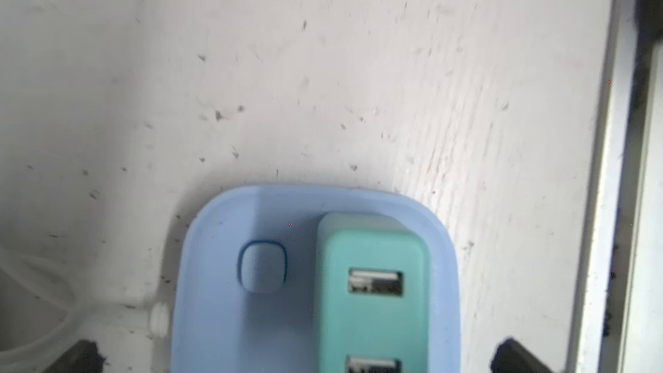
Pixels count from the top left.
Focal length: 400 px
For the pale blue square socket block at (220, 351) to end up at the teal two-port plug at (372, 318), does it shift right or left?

right

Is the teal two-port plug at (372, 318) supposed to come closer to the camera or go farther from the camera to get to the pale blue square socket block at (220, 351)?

farther

